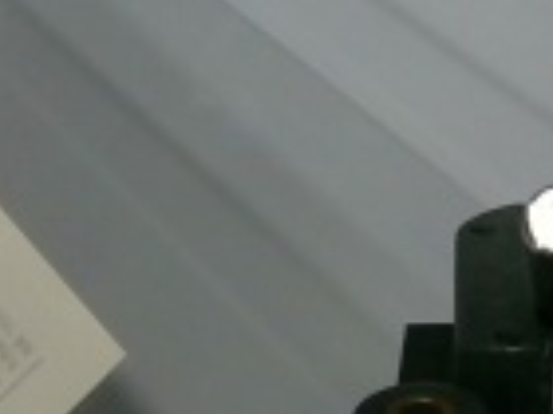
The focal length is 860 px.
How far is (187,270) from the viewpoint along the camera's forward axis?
22.9 cm

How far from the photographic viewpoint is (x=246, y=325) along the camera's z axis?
0.713 feet

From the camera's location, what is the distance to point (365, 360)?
0.674 feet

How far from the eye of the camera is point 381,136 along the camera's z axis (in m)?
0.233

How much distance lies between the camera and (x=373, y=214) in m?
0.223

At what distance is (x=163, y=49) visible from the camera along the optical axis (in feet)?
0.865

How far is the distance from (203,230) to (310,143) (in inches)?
1.42

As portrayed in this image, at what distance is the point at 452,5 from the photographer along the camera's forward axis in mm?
247

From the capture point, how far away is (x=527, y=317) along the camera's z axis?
79 mm

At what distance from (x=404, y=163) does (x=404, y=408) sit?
16.1 centimetres

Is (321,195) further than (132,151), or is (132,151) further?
(132,151)

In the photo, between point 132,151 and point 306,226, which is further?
point 132,151

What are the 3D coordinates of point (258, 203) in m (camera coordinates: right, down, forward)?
(-0.003, -0.001, 0.232)

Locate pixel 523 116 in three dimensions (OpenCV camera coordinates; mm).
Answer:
(66, -25, 225)

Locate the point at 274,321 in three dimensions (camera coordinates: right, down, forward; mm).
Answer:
(0, 28, 216)

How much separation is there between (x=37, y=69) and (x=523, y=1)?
0.466 feet

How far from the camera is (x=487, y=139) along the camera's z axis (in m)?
0.224

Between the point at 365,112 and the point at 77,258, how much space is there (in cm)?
8.4

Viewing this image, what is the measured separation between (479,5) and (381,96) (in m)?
0.042

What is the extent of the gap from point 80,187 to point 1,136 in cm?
3.1
